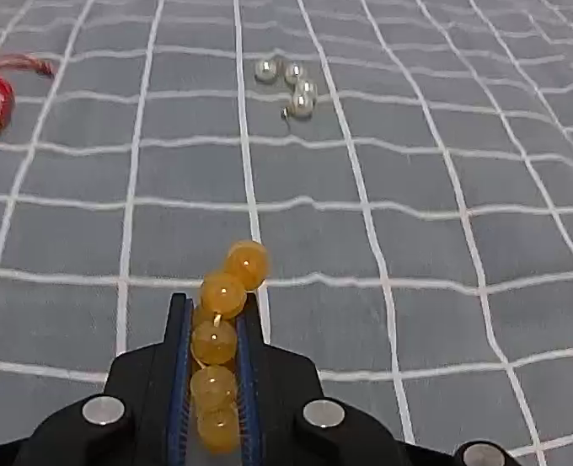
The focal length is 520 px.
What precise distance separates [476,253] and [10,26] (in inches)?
11.82

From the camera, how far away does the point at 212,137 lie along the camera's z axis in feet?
0.759

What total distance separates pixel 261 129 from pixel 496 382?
0.151 metres

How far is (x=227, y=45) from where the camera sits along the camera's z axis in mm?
283

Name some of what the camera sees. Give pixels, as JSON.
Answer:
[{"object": "yellow amber bead bracelet", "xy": [222, 344]}]

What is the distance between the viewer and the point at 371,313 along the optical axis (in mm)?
188

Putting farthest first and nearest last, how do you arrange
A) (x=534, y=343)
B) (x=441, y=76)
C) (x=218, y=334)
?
(x=441, y=76) > (x=534, y=343) > (x=218, y=334)

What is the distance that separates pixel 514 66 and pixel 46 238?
0.997ft

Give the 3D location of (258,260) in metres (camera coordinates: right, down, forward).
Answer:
(-0.007, 0.007, 0.124)

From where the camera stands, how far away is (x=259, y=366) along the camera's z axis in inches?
3.81

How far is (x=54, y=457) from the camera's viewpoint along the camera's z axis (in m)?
0.065

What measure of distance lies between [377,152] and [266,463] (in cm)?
18.6

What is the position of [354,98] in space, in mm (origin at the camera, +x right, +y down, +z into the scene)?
(36, -69, 262)

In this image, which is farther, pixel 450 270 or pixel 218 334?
pixel 450 270

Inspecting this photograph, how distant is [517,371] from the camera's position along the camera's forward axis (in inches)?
7.23

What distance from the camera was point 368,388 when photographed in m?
0.172

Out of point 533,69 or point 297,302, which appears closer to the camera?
point 297,302

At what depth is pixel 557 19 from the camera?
15.29 inches
